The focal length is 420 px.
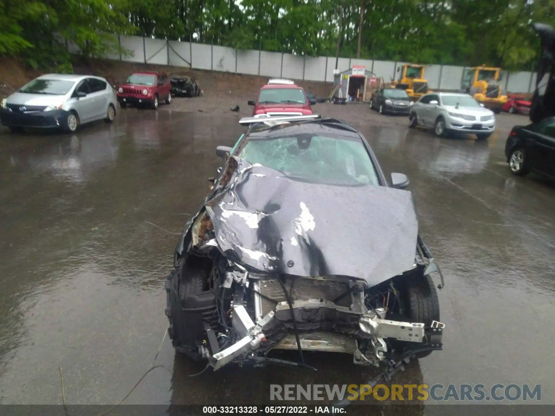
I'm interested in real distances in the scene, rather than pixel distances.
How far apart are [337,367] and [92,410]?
6.11ft

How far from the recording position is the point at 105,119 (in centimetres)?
1541

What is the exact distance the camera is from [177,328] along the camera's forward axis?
3.09 meters

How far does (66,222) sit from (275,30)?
38.6 metres

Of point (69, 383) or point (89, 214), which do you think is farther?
point (89, 214)

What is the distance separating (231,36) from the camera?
3834cm

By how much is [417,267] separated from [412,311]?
32 cm

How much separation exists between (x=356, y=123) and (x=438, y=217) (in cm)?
1367

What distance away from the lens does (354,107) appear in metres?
28.6

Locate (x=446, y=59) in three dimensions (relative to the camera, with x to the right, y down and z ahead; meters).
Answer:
(17.23, -15.16, 42.75)

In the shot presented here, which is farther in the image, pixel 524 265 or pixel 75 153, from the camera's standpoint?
pixel 75 153

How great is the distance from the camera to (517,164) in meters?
10.0

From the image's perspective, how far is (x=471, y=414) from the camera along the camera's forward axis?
3.07 m

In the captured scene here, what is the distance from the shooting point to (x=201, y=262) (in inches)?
128

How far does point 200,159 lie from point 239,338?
26.8 feet

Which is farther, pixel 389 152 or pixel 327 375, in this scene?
pixel 389 152

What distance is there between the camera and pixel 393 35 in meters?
43.8

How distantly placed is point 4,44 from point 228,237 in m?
20.3

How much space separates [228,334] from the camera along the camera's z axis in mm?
2895

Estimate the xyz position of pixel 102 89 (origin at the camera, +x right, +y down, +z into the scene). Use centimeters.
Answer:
(-619, -419, 1479)

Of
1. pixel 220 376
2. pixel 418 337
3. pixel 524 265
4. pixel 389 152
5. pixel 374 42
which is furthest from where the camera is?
pixel 374 42

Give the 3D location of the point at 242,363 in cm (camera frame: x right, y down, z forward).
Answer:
(-24, 109, 294)

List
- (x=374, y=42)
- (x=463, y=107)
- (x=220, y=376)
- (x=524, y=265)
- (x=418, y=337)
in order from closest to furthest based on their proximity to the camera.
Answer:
1. (x=418, y=337)
2. (x=220, y=376)
3. (x=524, y=265)
4. (x=463, y=107)
5. (x=374, y=42)
